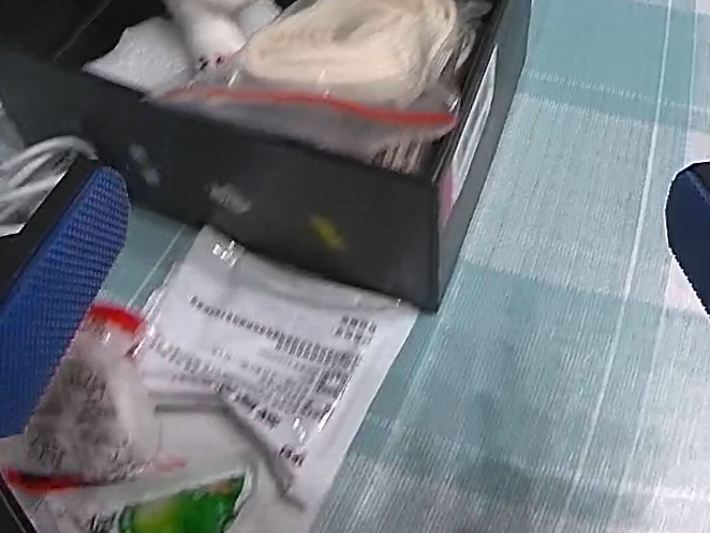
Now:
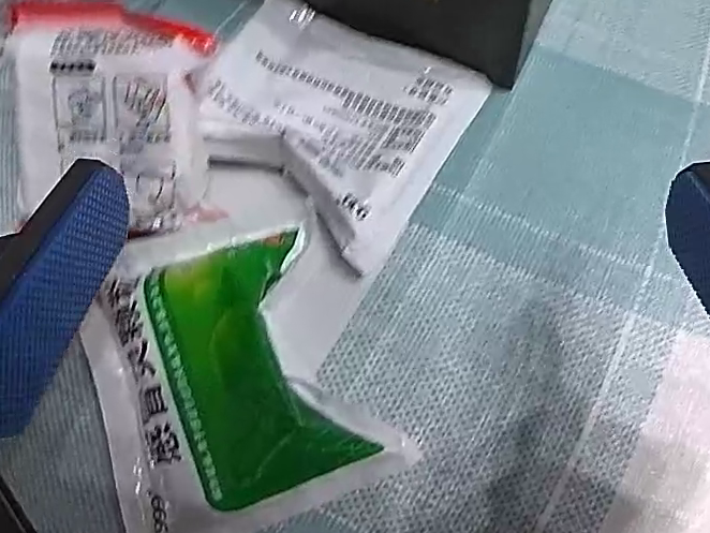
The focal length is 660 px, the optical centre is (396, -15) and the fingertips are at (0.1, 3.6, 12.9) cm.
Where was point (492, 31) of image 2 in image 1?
[408, 272]
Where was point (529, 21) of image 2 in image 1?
[442, 258]
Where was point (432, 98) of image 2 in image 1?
[357, 338]
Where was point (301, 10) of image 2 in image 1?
[229, 247]
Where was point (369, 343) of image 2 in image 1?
out of view
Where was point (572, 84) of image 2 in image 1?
[497, 298]
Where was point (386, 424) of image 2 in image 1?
out of view
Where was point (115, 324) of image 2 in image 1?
out of view
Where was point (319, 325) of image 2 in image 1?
out of view
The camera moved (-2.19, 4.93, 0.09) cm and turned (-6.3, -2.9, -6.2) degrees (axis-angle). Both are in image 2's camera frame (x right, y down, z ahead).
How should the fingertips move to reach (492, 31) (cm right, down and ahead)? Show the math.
In image 1: (408, 272)
Lens distortion: too large to triangulate
Estimated depth ≈ 17.6 cm
Right of the camera = (x - centre x) · depth / focal length = (492 - 396) · 17.6 / 660 = 2.6 cm
Down from the camera = (y - centre y) · depth / focal length = (31 - (-15)) · 17.6 / 660 = 1.2 cm
From the fingertips = (right, down, depth) - fingertips = (2.6, 1.2, 17.6) - (0.1, 3.6, 12.9) = (2.5, -2.4, 4.7) cm
Would closing now pinch that exact spot? no
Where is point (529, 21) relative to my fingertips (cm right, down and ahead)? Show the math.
In image 1: (442, 258)
Lens distortion: too large to triangulate
Estimated depth ≈ 17.2 cm
Right of the camera = (x - centre x) · depth / focal length = (529 - 396) · 17.2 / 660 = 3.5 cm
Down from the camera = (y - centre y) · depth / focal length = (21 - (-15)) · 17.2 / 660 = 0.9 cm
From the fingertips = (right, down, depth) - fingertips = (3.5, 0.9, 17.2) - (0.1, 3.6, 12.9) = (3.4, -2.7, 4.3) cm
Would closing now pinch that exact spot? no
